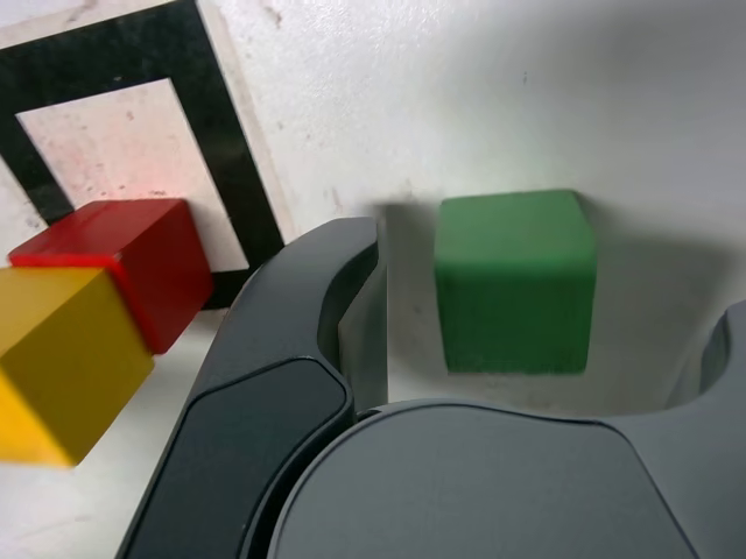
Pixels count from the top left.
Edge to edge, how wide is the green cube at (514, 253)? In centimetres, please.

roughly 3.8 cm

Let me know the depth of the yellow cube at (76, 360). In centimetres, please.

roughly 12.4 cm

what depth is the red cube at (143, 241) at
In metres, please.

roughly 0.144 m

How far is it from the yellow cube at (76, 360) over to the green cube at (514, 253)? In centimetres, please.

roughly 12.0 cm

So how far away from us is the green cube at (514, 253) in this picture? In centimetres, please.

roughly 11.3 cm

